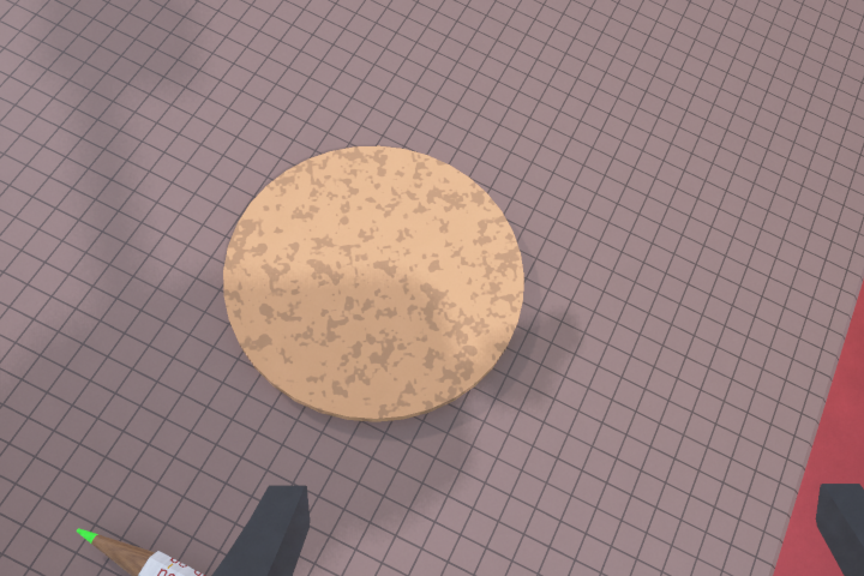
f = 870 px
**How far are you from the coaster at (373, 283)? Measure from the fingertips. Tell me briefly.**
I'd put it at 5.3 inches.

**What movement along the gripper's own three axes takes its tips to the surface at (690, 523)? Reply in plain English.**
About 1.8 inches to the right, 2.6 inches down and 3.4 inches forward.

**Guess how far the surface at (808, 198) is from the lens. Tell me briefly.**
That's 12.7 inches.

**How much farther forward along the approach axis is the surface at (696, 124) than the fingertips? Tell me briefly.**
7.4 inches along the approach axis.

